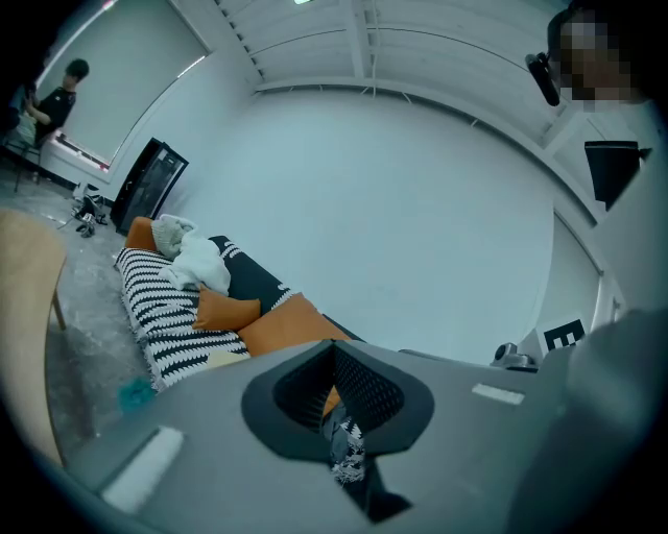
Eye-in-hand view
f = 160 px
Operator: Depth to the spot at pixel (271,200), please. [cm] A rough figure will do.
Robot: 111 centimeters
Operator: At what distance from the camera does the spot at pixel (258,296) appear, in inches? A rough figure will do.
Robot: 34 inches
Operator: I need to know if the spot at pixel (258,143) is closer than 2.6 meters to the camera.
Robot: yes
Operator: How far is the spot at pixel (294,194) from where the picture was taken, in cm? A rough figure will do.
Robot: 107 centimeters
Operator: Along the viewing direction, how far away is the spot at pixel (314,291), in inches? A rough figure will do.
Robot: 36 inches
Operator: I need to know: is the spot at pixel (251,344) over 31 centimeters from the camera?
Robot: yes
